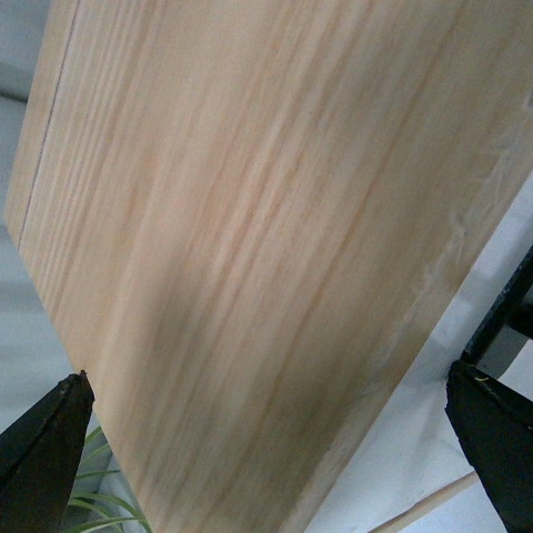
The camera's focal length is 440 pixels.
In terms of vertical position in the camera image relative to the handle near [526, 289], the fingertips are further down.
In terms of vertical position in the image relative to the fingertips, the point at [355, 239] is further up.
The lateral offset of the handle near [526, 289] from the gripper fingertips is 6 centimetres right.
